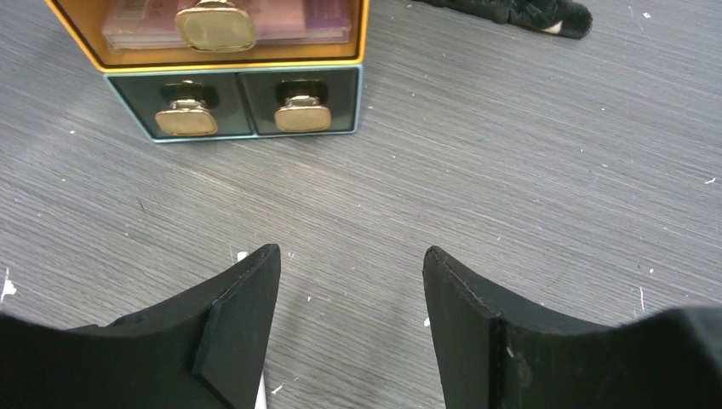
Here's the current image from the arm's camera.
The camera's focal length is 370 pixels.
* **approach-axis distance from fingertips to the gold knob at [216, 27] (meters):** 0.112
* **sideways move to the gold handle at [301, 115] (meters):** left by 0.035
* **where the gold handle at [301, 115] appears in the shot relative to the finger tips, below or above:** above
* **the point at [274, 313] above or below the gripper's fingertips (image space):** below
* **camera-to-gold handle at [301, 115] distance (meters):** 0.259
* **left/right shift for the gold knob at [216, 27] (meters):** left by 0.069
